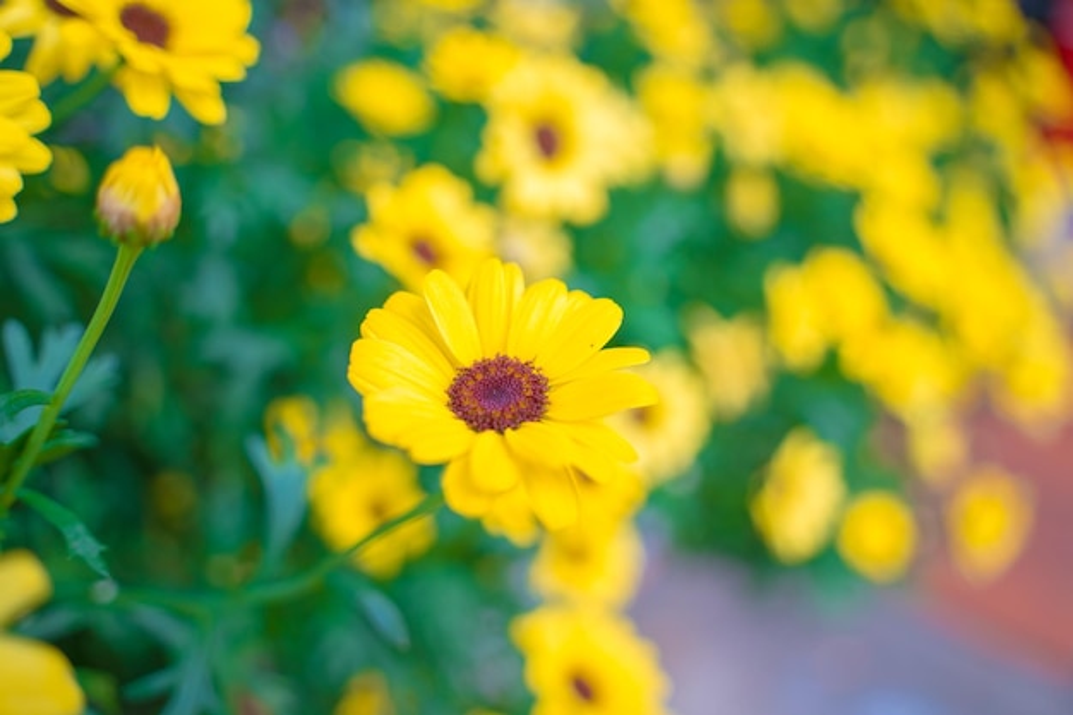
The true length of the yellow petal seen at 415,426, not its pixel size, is 1.7 centimeters.
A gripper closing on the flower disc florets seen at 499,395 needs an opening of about 1.6 centimeters.
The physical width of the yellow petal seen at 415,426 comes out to 0.8 centimeters.
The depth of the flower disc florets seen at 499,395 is 26.3 centimeters.
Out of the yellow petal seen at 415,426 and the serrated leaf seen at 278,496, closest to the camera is the yellow petal.
